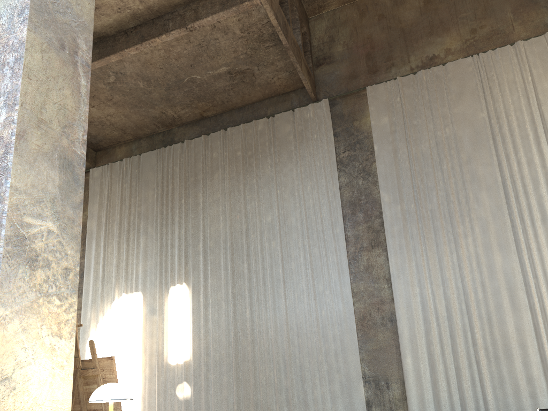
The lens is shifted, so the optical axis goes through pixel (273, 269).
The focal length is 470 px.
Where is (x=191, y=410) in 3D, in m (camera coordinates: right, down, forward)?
(-2.00, 3.43, 11.38)

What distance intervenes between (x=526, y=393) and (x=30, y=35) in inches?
371

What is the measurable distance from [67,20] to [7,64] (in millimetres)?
717

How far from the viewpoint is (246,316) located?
11401mm

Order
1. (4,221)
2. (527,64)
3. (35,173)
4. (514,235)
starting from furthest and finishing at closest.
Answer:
(527,64) → (514,235) → (35,173) → (4,221)

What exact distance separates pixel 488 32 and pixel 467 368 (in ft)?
25.8

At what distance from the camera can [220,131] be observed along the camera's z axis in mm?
13130

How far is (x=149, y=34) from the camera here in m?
10.1

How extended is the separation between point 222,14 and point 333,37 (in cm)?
431

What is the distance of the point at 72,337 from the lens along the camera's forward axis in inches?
122

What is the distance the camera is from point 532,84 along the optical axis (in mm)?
10297

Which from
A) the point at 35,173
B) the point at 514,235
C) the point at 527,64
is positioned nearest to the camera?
the point at 35,173

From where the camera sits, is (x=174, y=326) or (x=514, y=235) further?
(x=174, y=326)

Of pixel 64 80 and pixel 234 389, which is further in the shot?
pixel 234 389

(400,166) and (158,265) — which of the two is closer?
(400,166)

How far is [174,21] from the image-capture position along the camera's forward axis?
389 inches

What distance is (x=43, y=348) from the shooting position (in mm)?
2862

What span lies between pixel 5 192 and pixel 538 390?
9.26 m

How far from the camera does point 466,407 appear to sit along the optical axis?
29.8 feet

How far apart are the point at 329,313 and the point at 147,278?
5200 mm

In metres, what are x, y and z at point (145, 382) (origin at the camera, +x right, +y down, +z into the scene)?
(-3.27, 2.89, 11.98)

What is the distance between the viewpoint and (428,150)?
10.7m

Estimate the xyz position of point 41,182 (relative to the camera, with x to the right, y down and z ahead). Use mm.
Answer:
(-1519, -567, 3071)
